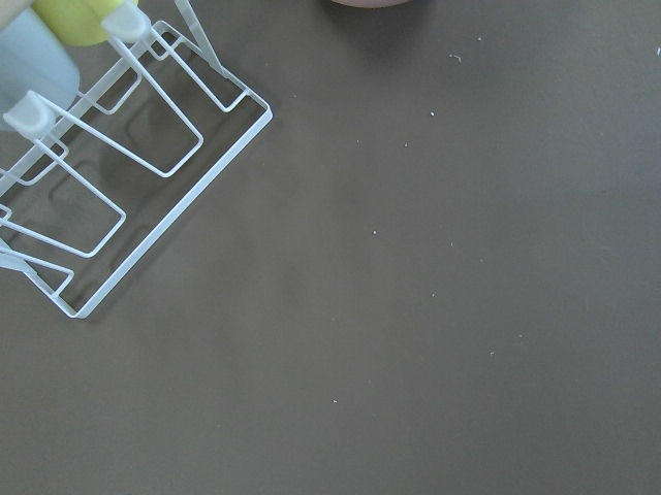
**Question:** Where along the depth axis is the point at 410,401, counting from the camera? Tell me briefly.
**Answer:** Estimated at 35 cm.

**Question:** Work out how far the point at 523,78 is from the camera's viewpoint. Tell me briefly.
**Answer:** Looks like 39 cm.

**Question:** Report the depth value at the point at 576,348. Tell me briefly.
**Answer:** 35 cm, roughly.

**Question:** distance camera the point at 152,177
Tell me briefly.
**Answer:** Around 39 cm.

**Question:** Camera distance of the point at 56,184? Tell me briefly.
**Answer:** Depth: 40 cm.

